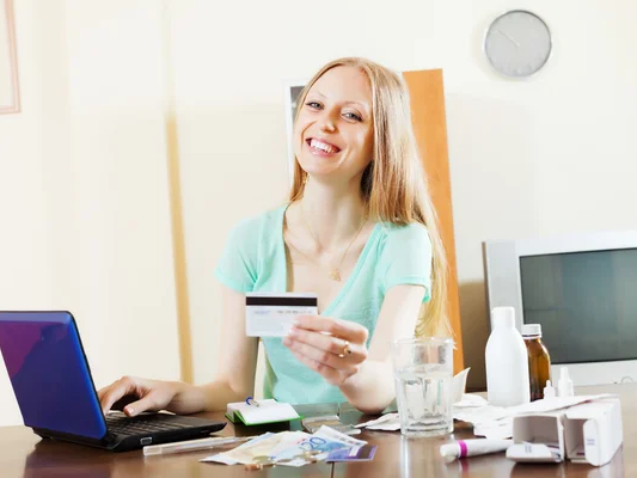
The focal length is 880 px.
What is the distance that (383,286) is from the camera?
1766 millimetres

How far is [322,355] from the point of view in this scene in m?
1.14

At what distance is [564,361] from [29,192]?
7.18 feet

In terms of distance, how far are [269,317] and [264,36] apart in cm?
264

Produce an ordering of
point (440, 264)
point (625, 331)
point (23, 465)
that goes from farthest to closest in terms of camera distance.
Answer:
point (625, 331), point (440, 264), point (23, 465)

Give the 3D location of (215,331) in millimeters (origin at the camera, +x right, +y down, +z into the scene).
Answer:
(-420, 378, 3566)

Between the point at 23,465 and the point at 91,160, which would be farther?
the point at 91,160

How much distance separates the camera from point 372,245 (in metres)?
1.79

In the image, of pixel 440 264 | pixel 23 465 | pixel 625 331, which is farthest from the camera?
pixel 625 331

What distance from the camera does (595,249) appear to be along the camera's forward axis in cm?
310

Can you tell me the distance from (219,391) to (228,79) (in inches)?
84.7

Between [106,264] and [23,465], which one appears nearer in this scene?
[23,465]

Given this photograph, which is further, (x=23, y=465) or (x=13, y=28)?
(x=13, y=28)

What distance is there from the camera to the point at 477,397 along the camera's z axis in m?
1.51

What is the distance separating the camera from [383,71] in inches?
72.5

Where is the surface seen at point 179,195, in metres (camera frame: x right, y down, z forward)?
(-0.57, -0.18, 3.58)

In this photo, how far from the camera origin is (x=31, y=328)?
4.00ft

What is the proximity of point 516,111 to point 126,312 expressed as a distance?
69.4 inches

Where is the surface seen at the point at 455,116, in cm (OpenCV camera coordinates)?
(55, -49, 353)

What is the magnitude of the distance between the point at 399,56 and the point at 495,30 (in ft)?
1.30

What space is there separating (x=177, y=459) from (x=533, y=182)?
2.69 metres

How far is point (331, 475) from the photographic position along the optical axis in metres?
0.98

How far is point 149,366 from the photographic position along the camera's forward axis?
11.3 feet
